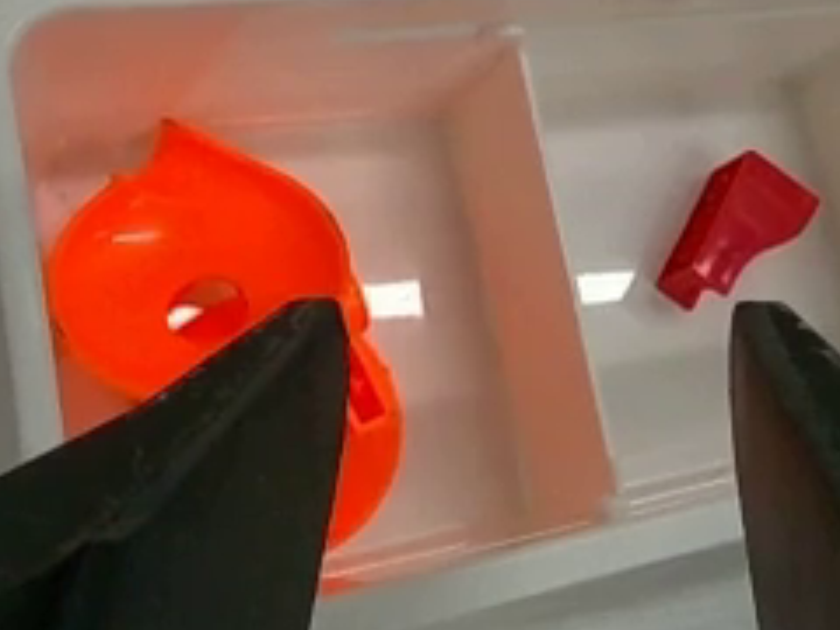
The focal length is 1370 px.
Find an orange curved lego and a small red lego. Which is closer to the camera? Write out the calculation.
Orange curved lego: pixel (194, 246), depth ≈ 22.4 cm
Small red lego: pixel (754, 211), depth ≈ 28.0 cm
Compare the depths: 22.4 < 28.0
Closer to the camera: orange curved lego
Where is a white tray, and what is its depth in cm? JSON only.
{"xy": [512, 124], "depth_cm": 24.4}
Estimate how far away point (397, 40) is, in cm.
22.7
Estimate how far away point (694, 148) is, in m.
0.298
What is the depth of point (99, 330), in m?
0.211
